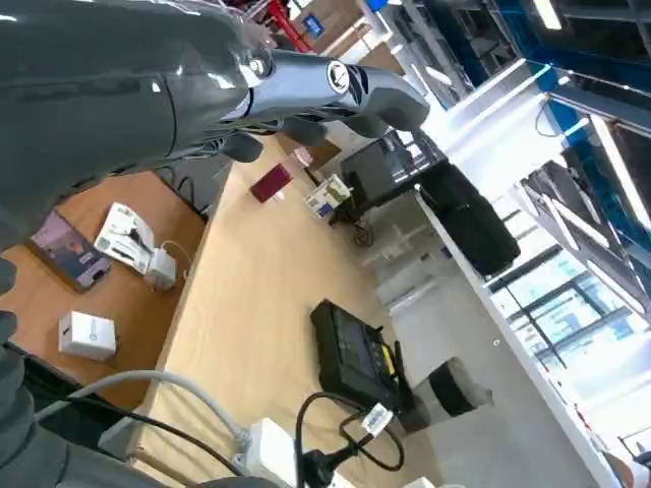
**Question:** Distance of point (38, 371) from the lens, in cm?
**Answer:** 43 cm

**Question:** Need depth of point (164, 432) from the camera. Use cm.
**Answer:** 35 cm

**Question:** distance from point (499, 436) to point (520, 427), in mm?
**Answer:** 39 mm

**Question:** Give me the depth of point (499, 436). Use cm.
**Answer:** 75 cm

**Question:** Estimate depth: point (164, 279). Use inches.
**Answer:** 26 in

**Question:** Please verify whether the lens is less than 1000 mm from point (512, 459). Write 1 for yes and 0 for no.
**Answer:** 1

